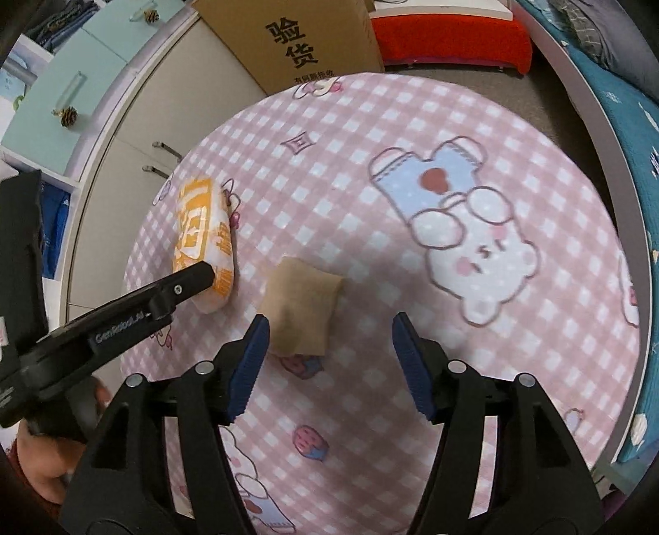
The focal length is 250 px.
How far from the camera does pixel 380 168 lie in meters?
0.172

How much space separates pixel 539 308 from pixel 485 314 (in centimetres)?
3.9

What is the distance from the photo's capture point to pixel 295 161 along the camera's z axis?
0.655 feet

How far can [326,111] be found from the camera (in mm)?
202

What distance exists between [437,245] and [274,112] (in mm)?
199

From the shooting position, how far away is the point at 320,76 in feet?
2.498

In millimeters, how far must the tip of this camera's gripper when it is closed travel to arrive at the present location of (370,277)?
43

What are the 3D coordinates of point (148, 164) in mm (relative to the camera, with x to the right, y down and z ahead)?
(-448, -218, 474)

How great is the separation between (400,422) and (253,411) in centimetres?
11.0

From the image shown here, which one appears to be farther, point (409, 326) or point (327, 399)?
point (327, 399)

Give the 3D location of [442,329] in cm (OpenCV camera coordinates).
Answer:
(6.5, 4.5, 13.5)

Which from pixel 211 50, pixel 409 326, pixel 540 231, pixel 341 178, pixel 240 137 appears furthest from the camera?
pixel 211 50

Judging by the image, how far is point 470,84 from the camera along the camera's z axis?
0.882 m

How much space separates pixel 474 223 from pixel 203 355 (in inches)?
9.22

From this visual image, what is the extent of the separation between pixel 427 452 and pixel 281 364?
11.8 cm

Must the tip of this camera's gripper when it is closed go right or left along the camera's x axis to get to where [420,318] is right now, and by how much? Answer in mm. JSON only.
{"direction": "right", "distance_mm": 52}

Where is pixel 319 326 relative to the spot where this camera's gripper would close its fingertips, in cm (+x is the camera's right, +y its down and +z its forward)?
(-0.9, 1.0, 2.8)

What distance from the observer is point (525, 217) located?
0.129 meters

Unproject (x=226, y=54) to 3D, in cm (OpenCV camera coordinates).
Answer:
(-36.6, -69.4, 62.5)

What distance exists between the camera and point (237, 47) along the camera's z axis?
610 mm

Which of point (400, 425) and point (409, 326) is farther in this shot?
point (400, 425)

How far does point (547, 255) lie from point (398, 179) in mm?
115

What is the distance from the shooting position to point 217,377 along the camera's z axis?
71 mm

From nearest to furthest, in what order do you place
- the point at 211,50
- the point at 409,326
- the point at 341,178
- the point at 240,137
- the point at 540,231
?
1. the point at 409,326
2. the point at 540,231
3. the point at 341,178
4. the point at 240,137
5. the point at 211,50

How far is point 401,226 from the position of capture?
158mm

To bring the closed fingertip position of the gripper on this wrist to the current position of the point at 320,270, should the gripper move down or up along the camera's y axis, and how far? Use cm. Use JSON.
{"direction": "up", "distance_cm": 2.6}

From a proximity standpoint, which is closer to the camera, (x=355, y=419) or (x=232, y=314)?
(x=355, y=419)
